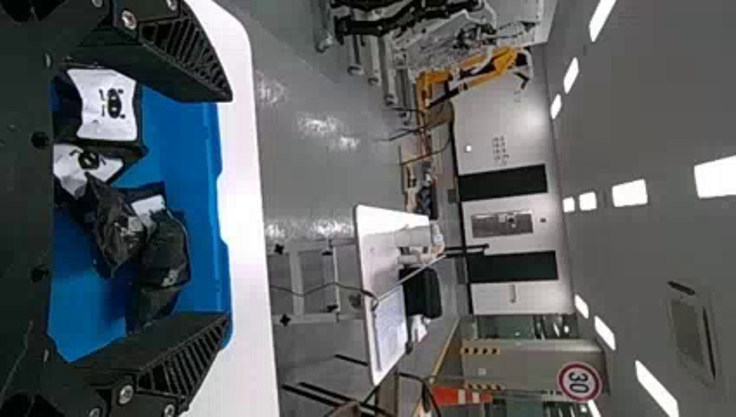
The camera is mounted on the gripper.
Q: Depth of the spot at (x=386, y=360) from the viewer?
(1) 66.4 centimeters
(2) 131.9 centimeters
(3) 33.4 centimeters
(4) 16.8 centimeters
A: (2) 131.9 centimeters
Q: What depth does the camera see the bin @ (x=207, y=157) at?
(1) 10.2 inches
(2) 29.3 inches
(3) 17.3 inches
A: (3) 17.3 inches
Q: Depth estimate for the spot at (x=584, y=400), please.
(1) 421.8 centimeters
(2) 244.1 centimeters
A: (1) 421.8 centimeters
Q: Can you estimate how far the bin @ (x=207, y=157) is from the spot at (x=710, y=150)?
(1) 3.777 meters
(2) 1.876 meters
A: (1) 3.777 meters
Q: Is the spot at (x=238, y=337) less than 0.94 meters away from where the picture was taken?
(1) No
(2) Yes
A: (2) Yes
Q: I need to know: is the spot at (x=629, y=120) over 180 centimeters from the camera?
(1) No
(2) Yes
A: (2) Yes
